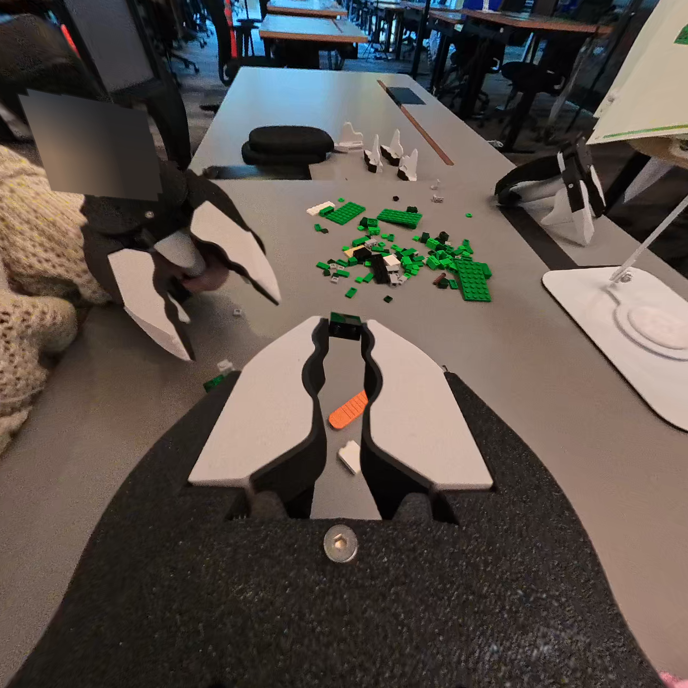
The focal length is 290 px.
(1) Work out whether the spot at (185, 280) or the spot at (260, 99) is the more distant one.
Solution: the spot at (260, 99)
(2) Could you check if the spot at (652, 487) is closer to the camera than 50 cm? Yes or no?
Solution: yes
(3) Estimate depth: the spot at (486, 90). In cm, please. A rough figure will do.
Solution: 420 cm
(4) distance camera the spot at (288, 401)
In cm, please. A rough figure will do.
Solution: 8 cm
